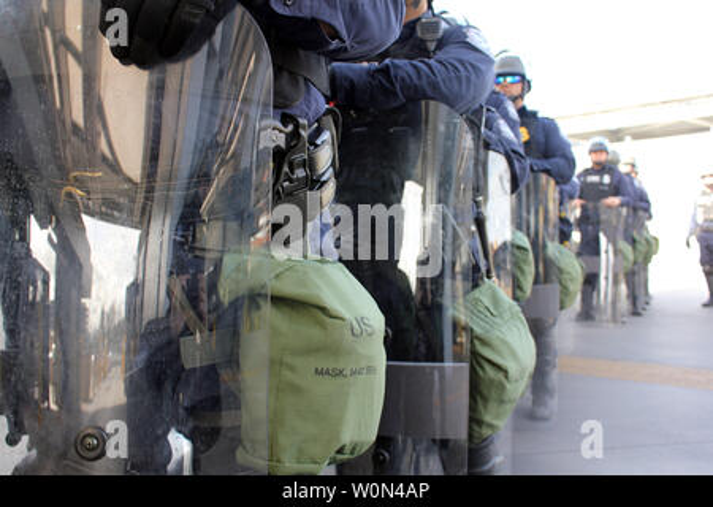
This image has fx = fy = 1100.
Question: Of the green gas mask bag @ <301, 362> and the transparent riot shield @ <414, 276>, which has the smaller depth?
Answer: the green gas mask bag

